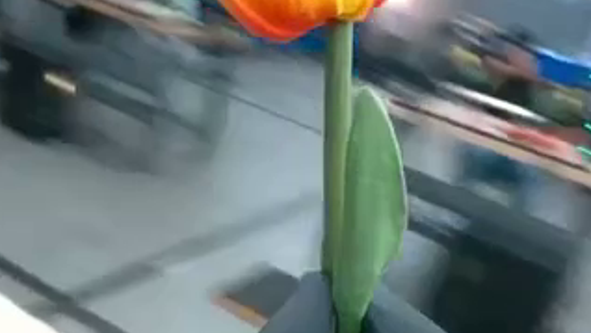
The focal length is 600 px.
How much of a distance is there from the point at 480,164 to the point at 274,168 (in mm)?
1444

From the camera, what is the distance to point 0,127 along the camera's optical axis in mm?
3539

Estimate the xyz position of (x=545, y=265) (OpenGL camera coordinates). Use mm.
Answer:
(1016, -401, -2425)

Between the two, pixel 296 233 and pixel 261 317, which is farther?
pixel 296 233

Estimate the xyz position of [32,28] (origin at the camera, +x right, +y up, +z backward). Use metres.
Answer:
(-1.555, 0.810, -3.607)

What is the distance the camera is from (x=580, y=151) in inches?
110.71

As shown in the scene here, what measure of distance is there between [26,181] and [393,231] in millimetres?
3169

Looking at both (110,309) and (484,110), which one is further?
(484,110)

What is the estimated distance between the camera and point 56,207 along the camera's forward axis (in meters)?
2.806

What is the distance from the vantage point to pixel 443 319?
2.674 metres

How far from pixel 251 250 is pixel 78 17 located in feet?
6.145

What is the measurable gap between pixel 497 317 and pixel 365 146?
2693mm

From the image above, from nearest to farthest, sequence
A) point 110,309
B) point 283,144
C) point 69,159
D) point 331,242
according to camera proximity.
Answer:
1. point 331,242
2. point 110,309
3. point 69,159
4. point 283,144

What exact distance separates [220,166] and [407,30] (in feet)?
4.730

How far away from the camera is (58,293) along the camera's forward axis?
2197 millimetres

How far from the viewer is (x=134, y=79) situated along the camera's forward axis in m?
3.529

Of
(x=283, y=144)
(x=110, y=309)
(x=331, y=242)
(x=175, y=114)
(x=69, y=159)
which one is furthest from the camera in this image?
(x=283, y=144)

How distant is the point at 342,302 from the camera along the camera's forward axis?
92 millimetres

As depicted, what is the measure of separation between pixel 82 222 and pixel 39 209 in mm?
206

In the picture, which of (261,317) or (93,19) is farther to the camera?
(93,19)

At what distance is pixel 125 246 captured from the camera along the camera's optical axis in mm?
2645

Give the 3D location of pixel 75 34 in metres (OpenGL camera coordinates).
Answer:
(-1.337, 0.798, -3.709)

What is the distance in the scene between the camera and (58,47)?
3501mm
